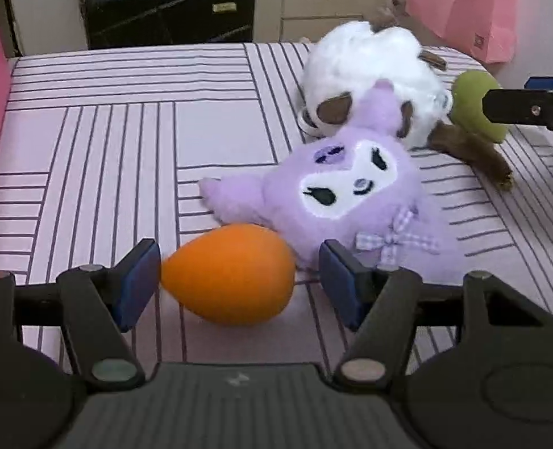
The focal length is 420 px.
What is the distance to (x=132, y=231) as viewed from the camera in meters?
0.196

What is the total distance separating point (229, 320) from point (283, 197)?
0.192 ft

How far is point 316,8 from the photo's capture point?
106.2cm

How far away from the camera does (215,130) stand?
0.248m

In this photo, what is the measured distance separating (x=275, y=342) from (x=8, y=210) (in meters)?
0.149

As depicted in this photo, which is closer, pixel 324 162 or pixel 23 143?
pixel 324 162

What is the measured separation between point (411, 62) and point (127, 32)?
0.691m

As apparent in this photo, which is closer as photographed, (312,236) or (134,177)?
(312,236)

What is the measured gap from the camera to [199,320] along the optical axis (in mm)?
174

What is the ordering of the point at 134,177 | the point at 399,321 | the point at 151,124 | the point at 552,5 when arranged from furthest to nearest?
the point at 552,5 > the point at 151,124 > the point at 134,177 > the point at 399,321

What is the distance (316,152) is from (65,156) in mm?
141

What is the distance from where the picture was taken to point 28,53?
0.888 metres

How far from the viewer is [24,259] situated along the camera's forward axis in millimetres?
176

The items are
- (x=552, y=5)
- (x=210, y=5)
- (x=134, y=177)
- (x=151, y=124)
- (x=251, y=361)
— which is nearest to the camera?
(x=251, y=361)

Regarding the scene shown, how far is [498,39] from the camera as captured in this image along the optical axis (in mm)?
682

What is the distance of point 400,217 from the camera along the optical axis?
0.176 meters

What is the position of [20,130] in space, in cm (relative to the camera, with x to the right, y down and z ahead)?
(-16.0, -5.4, 22.7)

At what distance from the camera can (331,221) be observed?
0.571 ft

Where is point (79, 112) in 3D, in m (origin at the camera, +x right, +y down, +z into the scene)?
(-0.125, -0.069, 0.244)

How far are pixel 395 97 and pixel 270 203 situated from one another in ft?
0.272

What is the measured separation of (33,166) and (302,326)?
170 mm

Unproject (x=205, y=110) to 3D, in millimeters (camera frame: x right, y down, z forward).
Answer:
(-45, -71, 258)

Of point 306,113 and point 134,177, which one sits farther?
point 306,113
